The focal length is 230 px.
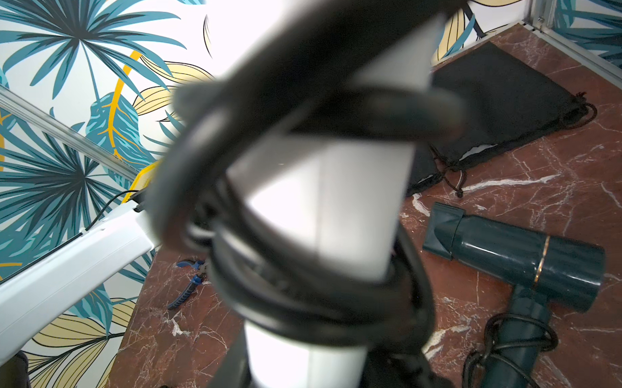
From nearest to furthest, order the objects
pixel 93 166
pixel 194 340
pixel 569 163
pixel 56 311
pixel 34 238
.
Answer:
pixel 56 311, pixel 569 163, pixel 194 340, pixel 34 238, pixel 93 166

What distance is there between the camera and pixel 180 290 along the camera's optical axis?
0.595 m

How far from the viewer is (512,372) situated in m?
0.232

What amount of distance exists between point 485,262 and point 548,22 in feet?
1.812

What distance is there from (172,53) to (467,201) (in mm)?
693

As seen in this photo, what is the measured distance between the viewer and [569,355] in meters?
0.248

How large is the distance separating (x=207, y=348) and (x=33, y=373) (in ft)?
1.426

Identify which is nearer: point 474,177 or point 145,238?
point 145,238

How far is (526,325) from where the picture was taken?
243mm

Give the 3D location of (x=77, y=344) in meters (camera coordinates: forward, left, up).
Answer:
(0.579, 0.611, -0.369)

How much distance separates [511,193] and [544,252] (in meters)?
0.126

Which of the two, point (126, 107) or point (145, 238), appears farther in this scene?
point (126, 107)

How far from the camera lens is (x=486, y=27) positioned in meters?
0.531

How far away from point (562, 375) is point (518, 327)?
5.9 cm

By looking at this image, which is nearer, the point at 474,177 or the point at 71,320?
the point at 474,177

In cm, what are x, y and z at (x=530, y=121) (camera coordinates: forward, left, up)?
(36.0, -33.7, 10.5)

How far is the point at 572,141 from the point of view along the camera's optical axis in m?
0.340

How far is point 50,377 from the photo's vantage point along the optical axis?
0.527 m

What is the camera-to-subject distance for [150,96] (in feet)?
2.007

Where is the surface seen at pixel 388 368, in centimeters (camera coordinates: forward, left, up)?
(6.6, -2.2, -4.6)

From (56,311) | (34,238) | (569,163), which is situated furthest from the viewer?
(34,238)

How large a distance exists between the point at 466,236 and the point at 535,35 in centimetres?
45.5

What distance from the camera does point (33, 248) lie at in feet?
1.814
